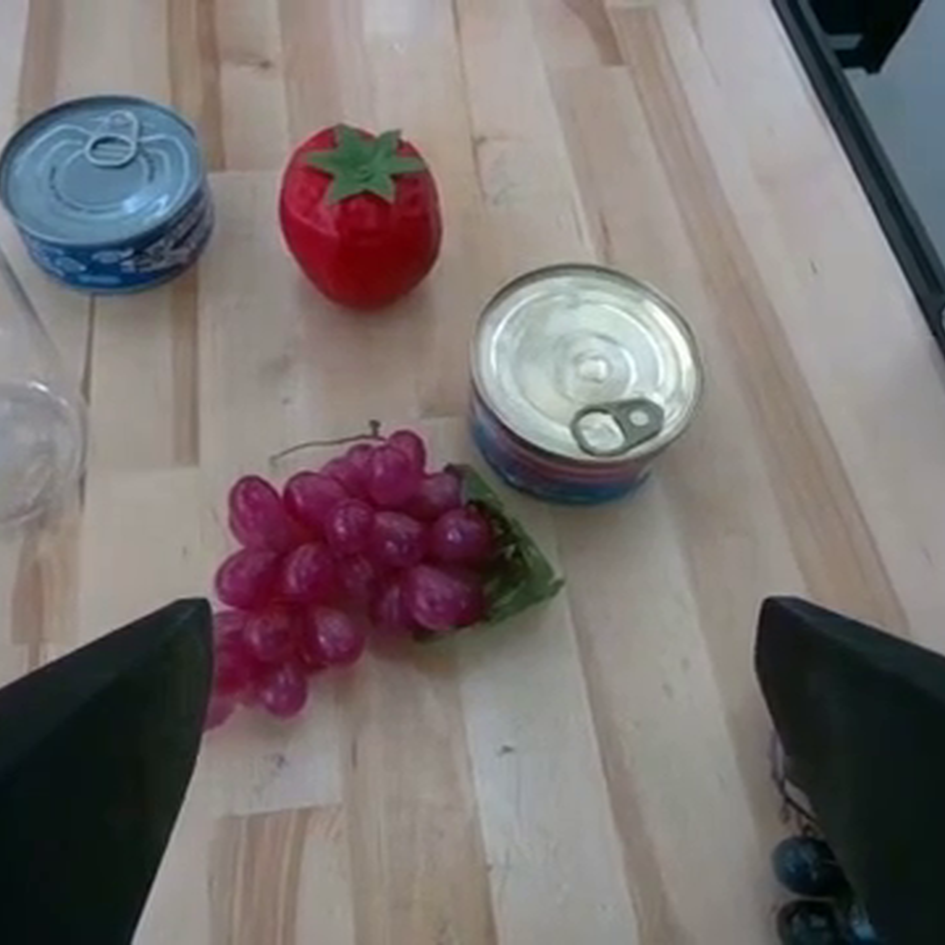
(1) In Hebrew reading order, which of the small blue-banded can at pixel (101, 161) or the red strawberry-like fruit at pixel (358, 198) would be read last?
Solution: The small blue-banded can.
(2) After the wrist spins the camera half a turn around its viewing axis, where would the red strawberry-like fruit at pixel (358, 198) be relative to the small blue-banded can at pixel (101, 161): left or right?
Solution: Left.
